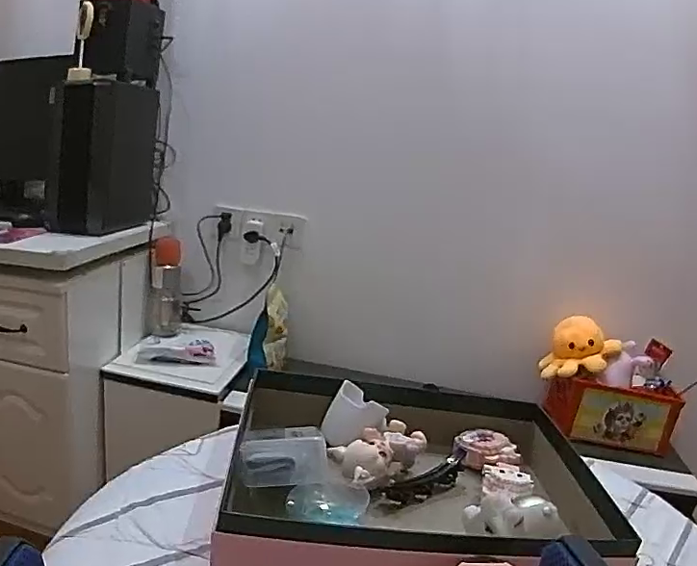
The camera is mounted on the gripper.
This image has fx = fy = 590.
how far between the point at 59,497 and the point at 147,468
A. 1.8 feet B. 3.3 feet
B.
I'd like the distance from the camera to the point at 224,78.
A. 5.0 feet B. 2.0 feet C. 3.2 feet
A.
Which of the point at 308,195 and the point at 59,497 is at the greater distance from the camera?
A. the point at 308,195 B. the point at 59,497
A.
What distance is the point at 291,302 from the camera at?
A. 5.3 feet B. 2.6 feet
A.
